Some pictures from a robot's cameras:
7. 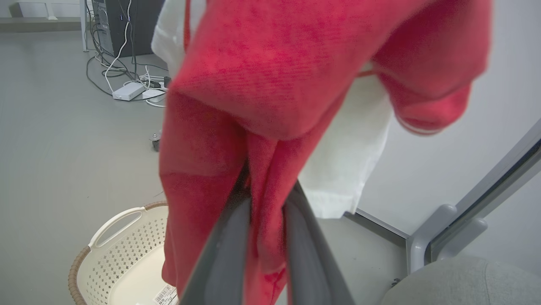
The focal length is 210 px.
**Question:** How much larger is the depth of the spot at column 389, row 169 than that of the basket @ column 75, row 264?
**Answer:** About 9.2 inches further away.

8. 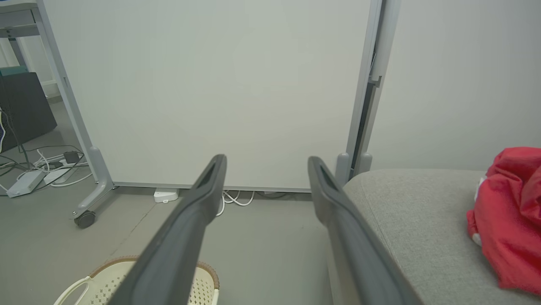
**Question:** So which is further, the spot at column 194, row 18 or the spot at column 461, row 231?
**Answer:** the spot at column 194, row 18

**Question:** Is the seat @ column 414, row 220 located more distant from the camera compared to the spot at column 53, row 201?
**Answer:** no

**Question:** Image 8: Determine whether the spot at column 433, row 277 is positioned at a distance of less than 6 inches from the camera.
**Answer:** no

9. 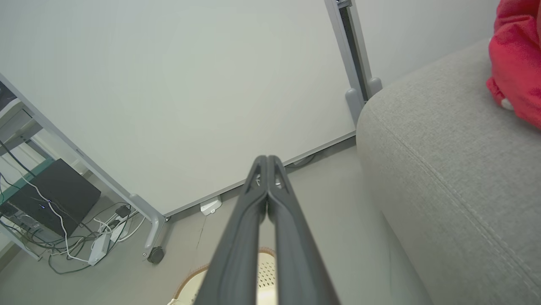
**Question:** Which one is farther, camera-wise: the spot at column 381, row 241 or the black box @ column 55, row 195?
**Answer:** The more distant is the black box @ column 55, row 195.

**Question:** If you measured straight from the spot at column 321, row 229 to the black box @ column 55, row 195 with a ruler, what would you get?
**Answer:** Somewhere around 76.0 inches.

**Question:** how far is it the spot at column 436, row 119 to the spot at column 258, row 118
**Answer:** Roughly 20.8 inches in a straight line.

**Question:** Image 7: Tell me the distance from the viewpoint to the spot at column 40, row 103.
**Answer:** Its depth is about 36.4 inches.

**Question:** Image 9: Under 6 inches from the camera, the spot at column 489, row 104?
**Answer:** no

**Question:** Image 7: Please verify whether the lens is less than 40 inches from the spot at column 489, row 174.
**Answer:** yes

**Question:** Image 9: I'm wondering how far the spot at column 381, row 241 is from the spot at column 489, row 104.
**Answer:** That's roughly 16.0 inches.

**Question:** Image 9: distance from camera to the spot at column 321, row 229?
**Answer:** Roughly 24.5 inches.

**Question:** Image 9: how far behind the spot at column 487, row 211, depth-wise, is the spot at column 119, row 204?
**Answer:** About 51.7 inches.

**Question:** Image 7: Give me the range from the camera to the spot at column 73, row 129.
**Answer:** Around 32.5 inches.

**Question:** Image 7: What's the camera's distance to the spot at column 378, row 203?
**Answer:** Looks like 25.3 inches.

